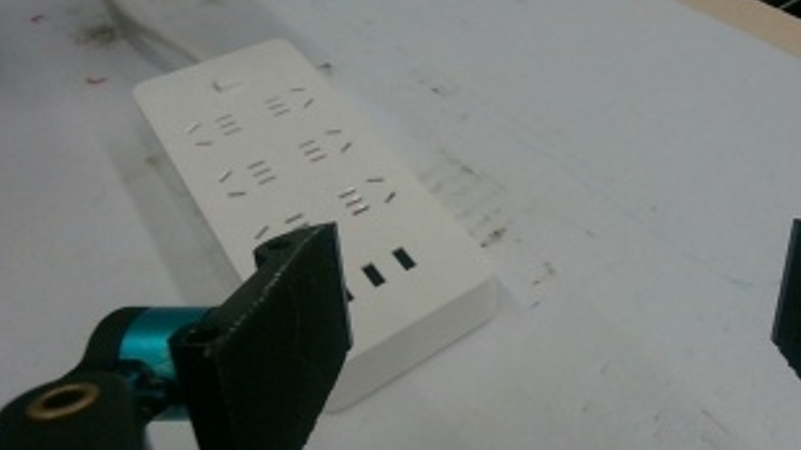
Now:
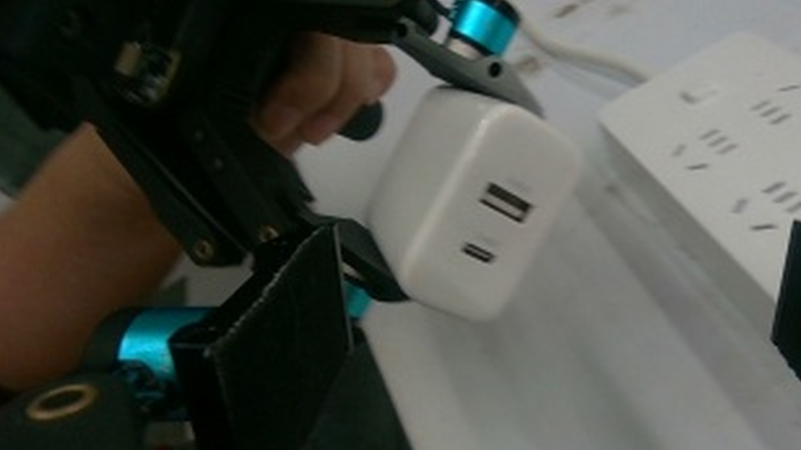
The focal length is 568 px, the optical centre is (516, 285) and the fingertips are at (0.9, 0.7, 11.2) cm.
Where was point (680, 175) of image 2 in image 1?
[186, 149]
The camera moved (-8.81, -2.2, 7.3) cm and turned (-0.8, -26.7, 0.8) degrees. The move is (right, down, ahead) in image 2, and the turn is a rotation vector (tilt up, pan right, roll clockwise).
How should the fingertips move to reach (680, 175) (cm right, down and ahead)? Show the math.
In image 1: (186, 149)
Lens distortion: small
Corrected for the turn = (186, 149) rotated by (0.8, 26.7, -0.8) degrees = (480, 162)
Parallax in x = 480 − 680 = -200 px
Pixels from centre = 480 − 516 = -36 px
Depth = (focal length × move right − pixels from centre × move ahead) ÷ parallax = (568 × (-8.81) − (-36) × 7.3) ÷ (-200) = (-5004.08 − (-262.8)) ÷ (-200) = -4741.28 ÷ (-200) = 23.7 cm
Right of the camera = (x − centre x) × depth ÷ focal length = (680 − 516) × 23.7 ÷ 568 = 6.8 cm
Down from the camera = (y − centre y) × depth ÷ focal length = (175 − 285) × 23.7 ÷ 568 = -4.6 cm
From the fingertips = (right, down, depth) − fingertips = (6.8, -4.6, 23.7) − (0.9, 0.7, 11.2) = (5.9, -5.3, 12.5) cm
Would the fingertips close on that exact spot? no
